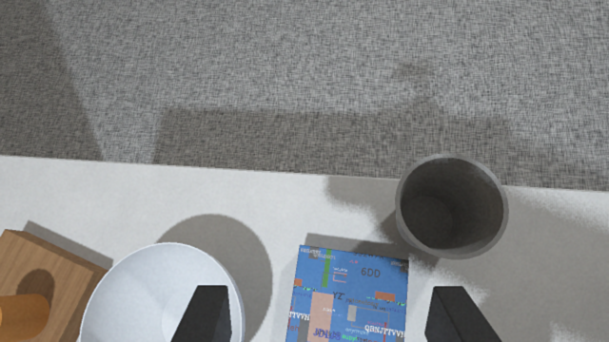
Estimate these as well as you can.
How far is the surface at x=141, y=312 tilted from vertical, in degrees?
Roughly 43 degrees.
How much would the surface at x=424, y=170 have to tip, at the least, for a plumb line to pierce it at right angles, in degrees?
Roughly 82 degrees.
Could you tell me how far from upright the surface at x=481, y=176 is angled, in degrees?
Roughly 9 degrees.
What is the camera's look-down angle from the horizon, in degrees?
Roughly 72 degrees.
